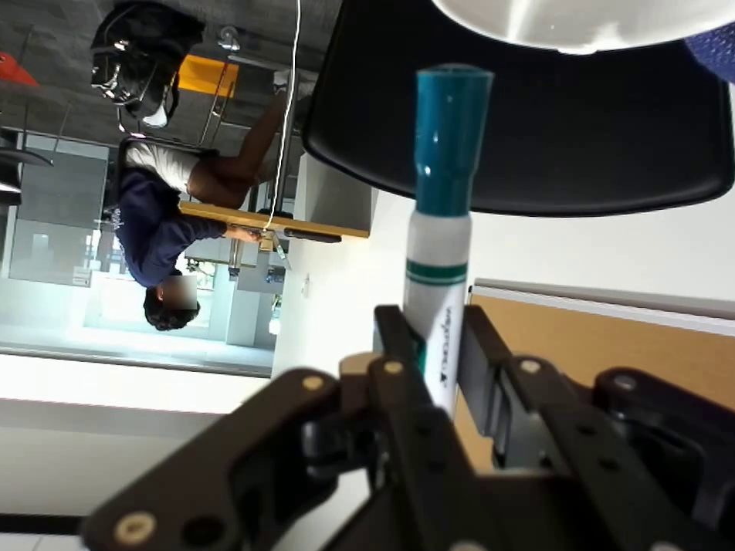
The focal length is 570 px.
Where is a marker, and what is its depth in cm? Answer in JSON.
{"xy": [455, 86], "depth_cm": 13.0}
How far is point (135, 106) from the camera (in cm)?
225.4
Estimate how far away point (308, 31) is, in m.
2.116
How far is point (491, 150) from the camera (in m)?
0.651
